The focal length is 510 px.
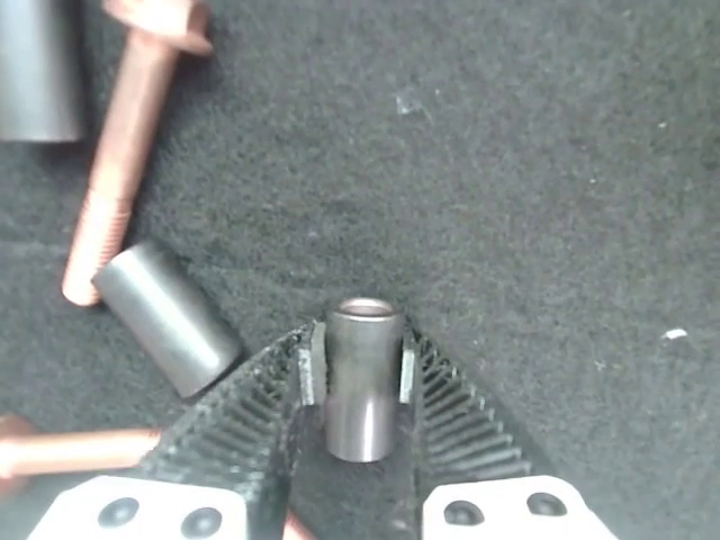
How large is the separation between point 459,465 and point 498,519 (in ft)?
0.042

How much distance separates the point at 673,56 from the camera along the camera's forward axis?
0.367 feet

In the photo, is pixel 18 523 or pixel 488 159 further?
pixel 18 523

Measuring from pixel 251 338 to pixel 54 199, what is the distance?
0.068 metres

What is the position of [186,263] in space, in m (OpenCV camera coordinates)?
(-0.047, 0.000, 0.143)

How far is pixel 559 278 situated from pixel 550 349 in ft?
0.062

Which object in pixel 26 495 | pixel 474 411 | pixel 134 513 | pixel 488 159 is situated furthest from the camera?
pixel 26 495

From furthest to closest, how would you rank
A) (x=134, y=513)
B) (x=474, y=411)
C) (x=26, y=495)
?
(x=26, y=495), (x=474, y=411), (x=134, y=513)

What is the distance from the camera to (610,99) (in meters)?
0.116

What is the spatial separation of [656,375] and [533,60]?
3.27 inches

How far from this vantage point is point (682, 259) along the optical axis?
0.121m

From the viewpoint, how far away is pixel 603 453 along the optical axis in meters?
0.136

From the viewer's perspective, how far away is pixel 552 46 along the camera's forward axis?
11.5 cm

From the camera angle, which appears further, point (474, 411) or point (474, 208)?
point (474, 208)

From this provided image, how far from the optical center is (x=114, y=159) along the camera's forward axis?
131 millimetres

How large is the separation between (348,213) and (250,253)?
0.030 meters

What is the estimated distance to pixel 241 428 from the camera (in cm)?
9.6

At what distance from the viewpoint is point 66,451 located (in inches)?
5.72

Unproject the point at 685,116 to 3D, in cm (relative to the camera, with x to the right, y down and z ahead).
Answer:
(7.4, -3.3, 11.4)

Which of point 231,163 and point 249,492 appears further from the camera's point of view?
point 231,163

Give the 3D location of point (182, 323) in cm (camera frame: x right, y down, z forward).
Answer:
(-4.6, 1.6, 13.7)

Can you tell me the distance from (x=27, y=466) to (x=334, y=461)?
0.088m

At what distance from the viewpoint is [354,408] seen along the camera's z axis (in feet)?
0.400
